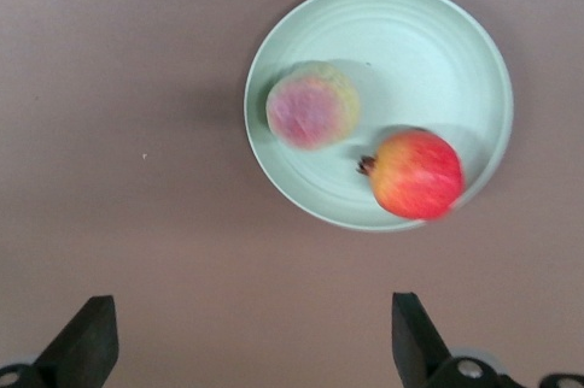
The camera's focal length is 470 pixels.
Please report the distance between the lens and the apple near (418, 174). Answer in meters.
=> 0.368 meters
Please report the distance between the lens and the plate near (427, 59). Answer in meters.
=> 0.397 meters
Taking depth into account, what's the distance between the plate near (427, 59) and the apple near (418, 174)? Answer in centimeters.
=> 10.1 centimeters
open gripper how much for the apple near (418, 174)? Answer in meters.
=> 0.077 meters
